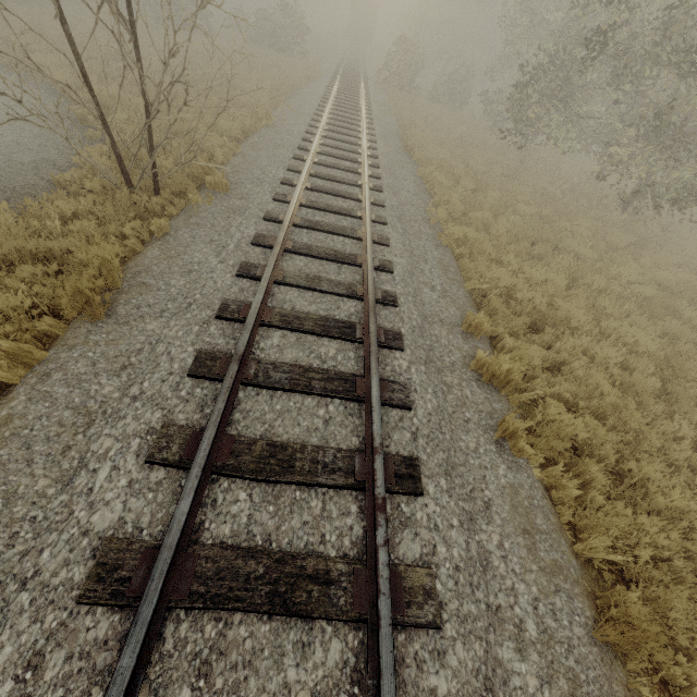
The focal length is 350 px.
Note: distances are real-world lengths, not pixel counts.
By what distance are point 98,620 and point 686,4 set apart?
47.1ft

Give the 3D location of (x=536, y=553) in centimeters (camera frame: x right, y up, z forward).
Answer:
(179, -195, 331)

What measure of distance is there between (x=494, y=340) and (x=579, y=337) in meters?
1.87

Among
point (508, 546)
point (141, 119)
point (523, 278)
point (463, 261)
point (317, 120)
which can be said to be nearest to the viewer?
point (508, 546)

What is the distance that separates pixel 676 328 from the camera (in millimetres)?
7383

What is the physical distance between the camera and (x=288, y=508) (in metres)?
2.98

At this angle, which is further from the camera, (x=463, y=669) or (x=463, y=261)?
(x=463, y=261)

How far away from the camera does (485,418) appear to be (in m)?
4.40

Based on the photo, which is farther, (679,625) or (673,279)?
(673,279)

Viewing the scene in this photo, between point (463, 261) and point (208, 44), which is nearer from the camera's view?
point (463, 261)

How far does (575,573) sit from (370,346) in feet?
10.1

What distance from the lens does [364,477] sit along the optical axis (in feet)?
10.7

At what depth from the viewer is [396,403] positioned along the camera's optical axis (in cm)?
400

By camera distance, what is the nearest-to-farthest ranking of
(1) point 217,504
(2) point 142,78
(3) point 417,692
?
1. (3) point 417,692
2. (1) point 217,504
3. (2) point 142,78

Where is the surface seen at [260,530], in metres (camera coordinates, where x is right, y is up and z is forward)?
(-0.71, -1.47, 2.81)

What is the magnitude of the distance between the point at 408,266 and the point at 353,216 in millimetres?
1872

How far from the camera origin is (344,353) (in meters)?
4.48

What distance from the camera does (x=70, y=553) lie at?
8.07 ft

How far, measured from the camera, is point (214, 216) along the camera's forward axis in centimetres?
663

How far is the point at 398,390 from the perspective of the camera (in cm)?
414

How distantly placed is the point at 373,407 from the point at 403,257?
13.2 ft

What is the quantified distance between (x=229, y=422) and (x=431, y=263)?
5318mm

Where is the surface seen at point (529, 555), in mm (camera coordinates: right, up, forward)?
(1707, -1953, 3281)
